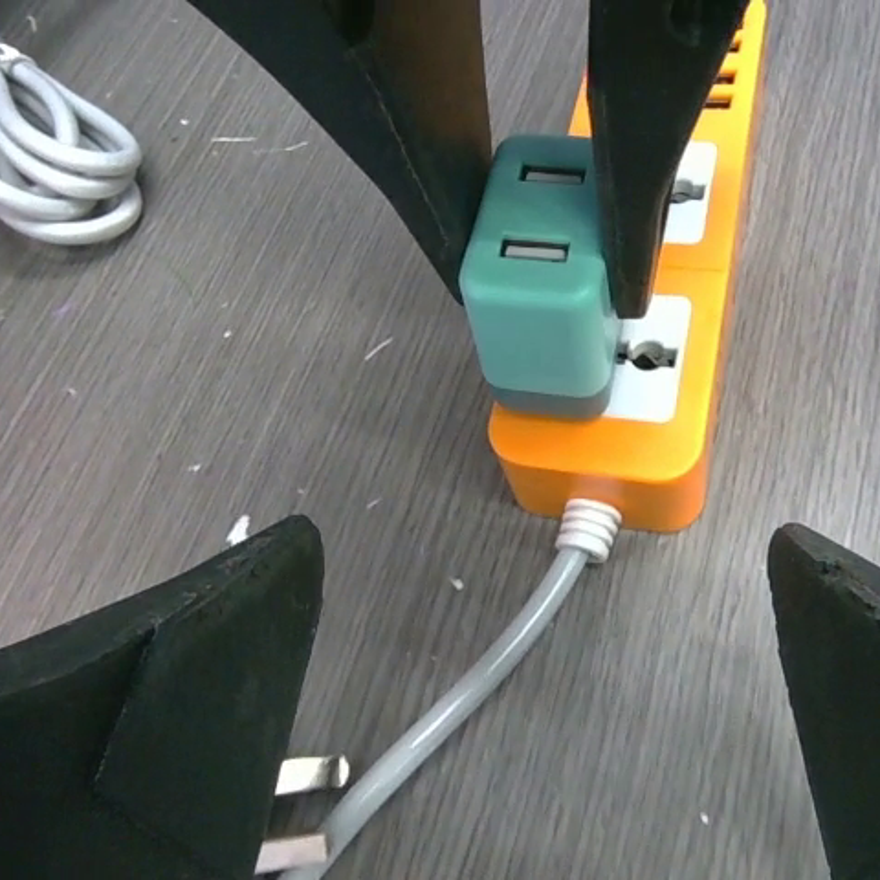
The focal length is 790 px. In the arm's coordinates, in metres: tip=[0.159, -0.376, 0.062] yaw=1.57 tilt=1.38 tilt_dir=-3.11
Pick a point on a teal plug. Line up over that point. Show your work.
Teal plug: at (534, 274)
Spot straight below the gripper: (574, 599)
Error right in the picture ≈ 0.004 m
Error up in the picture ≈ 0.036 m
Picture right, in the arm's axes = (cos(yaw), sin(yaw)) = (cos(1.57), sin(1.57)) = (0.001, 1.000)
Picture up, in the arm's axes = (-sin(yaw), cos(yaw)) = (-1.000, 0.001)
Move = error right × picture right + error up × picture up = 0.004 × (0.001, 1.000) + 0.036 × (-1.000, 0.001) = (-0.036, 0.004) m
Target = tip + move = (0.159, -0.376) + (-0.036, 0.004) = (0.123, -0.372) m
Distance to move = √((-0.036)² + 0.004²) = 0.036 m
Lined up before moving (within 0.02 m)? 0.036 ≥ 0.02, so no
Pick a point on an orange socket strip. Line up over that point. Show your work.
Orange socket strip: at (626, 462)
Spot straight below the gripper: (574, 599)
Error right in the picture ≈ 0.015 m
Error up in the picture ≈ 0.022 m
Picture right, in the arm's axes = (cos(yaw), sin(yaw)) = (cos(1.57), sin(1.57)) = (0.001, 1.000)
Picture up, in the arm's axes = (-sin(yaw), cos(yaw)) = (-1.000, 0.001)
Move = error right × picture right + error up × picture up = 0.015 × (0.001, 1.000) + 0.022 × (-1.000, 0.001) = (-0.022, 0.015) m
Target = tip + move = (0.159, -0.376) + (-0.022, 0.015) = (0.137, -0.361) m
Distance to move = √((-0.022)² + 0.015²) = 0.027 m
Lined up before moving (within 0.02 m)? 0.027 ≥ 0.02, so no
